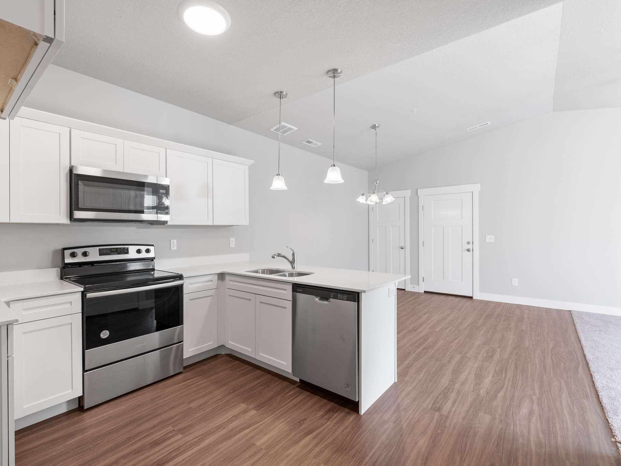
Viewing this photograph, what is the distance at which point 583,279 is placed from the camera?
490 cm

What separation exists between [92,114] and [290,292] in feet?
7.77

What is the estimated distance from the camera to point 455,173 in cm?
590

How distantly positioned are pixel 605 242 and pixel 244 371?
18.3ft

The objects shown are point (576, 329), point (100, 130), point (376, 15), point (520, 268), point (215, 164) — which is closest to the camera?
point (376, 15)

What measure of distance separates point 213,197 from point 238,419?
7.06 feet

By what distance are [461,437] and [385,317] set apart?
89 centimetres

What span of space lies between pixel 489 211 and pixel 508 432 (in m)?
4.44

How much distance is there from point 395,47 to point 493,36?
1349 mm

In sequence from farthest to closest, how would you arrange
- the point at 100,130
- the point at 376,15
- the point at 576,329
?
1. the point at 576,329
2. the point at 100,130
3. the point at 376,15

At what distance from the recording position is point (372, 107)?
4030mm

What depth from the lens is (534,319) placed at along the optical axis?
4466 mm

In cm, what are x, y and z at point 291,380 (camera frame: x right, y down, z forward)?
(-17, 130, 270)

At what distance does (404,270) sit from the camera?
652cm

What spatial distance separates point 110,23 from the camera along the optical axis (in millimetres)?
2029

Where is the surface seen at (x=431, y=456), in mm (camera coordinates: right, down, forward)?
(698, 1294, 1787)

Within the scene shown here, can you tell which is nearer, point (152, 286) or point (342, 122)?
point (152, 286)

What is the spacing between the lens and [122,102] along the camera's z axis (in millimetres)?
2926

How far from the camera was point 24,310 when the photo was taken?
193cm

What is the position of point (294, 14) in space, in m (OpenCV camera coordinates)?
(-0.10, -1.42, 1.99)

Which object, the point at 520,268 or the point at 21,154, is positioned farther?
the point at 520,268

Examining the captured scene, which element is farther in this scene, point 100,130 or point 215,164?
point 215,164

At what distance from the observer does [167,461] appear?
1.72 m
